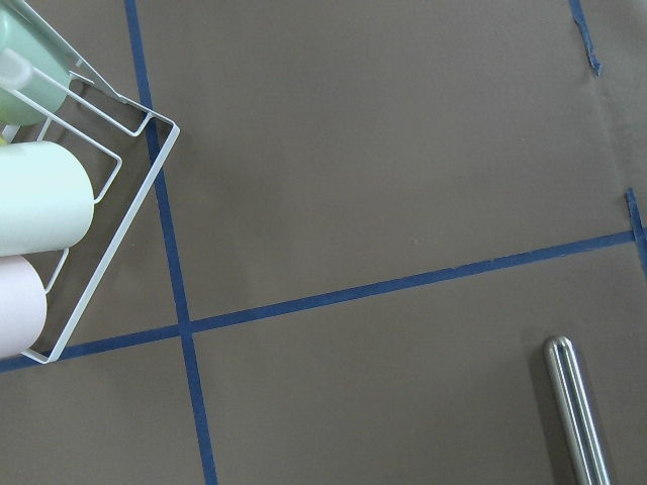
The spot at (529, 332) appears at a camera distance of 40 cm.
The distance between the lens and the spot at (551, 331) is 40 cm.
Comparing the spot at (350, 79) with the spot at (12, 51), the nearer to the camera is the spot at (12, 51).
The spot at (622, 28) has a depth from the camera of 43 cm.
